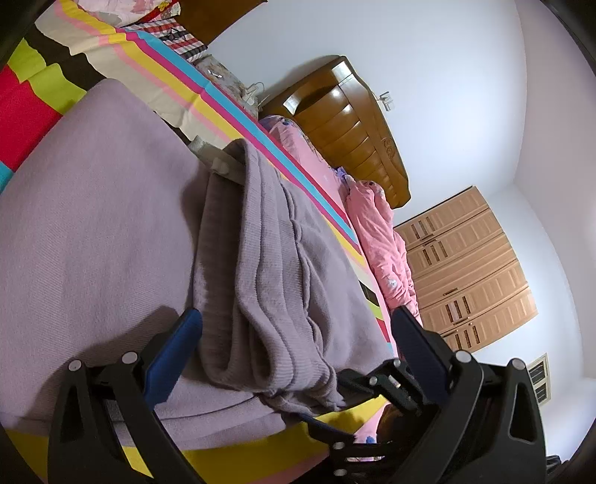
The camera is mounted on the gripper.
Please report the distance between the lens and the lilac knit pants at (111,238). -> 0.3 feet
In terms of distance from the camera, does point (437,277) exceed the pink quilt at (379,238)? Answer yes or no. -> Yes
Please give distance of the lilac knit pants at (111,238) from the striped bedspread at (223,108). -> 1.1 feet
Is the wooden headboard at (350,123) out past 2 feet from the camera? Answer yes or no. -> Yes
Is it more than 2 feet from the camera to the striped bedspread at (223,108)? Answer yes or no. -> No
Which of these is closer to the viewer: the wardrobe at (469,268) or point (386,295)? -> Point (386,295)
